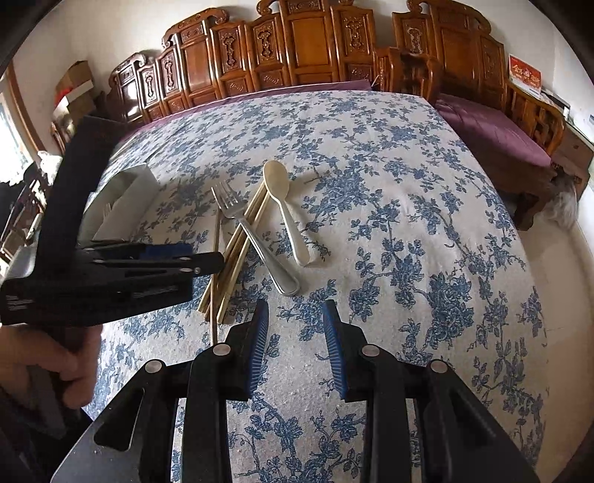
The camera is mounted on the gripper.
Input: Give me the range from the camera to point (229, 95). I need it in metres. Return JSON.
Output: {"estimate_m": 1.116}
Input: Length of the straight line joining point (167, 288) and point (118, 149), in metres? Return JSON.
Output: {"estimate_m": 0.960}
Input: How far is point (411, 249) from where the picture was taken, in metres? Return JSON.
Output: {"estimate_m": 0.199}
Input: Estimate how far from the lens point (167, 288) is. I need it in metres. Return JSON.
Output: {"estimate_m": 0.108}
Input: Please report the distance between the lens and point (199, 72). I need it in metres. Return JSON.
Output: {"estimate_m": 1.016}
